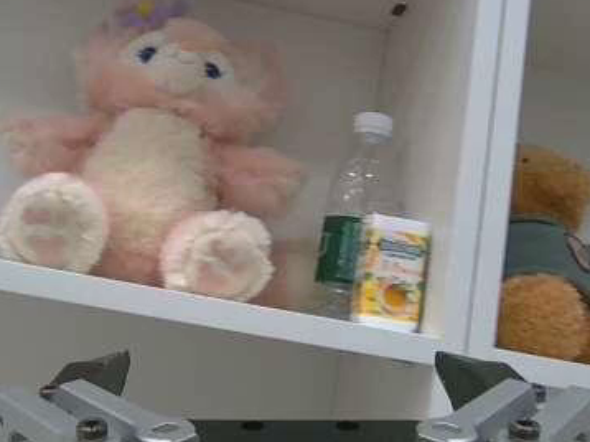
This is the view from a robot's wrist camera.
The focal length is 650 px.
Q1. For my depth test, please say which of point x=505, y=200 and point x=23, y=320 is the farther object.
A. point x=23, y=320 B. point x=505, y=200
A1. A. point x=23, y=320

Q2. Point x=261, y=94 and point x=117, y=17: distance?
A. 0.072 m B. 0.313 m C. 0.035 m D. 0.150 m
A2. D. 0.150 m

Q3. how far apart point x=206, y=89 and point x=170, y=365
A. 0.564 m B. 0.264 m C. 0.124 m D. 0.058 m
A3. B. 0.264 m

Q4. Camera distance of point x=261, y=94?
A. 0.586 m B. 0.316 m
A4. A. 0.586 m

